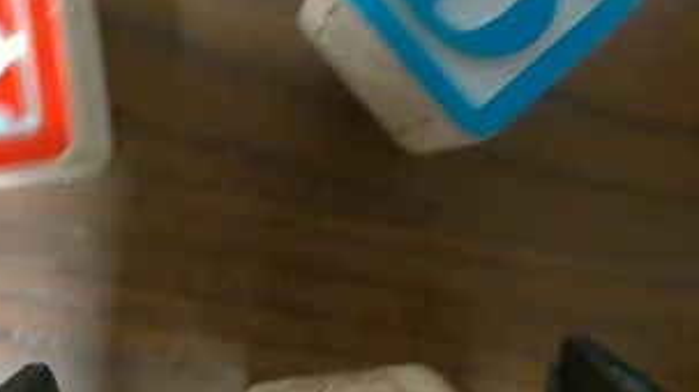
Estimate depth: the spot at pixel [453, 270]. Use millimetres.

123

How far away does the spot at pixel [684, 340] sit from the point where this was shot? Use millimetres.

130

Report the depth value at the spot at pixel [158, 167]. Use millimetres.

115

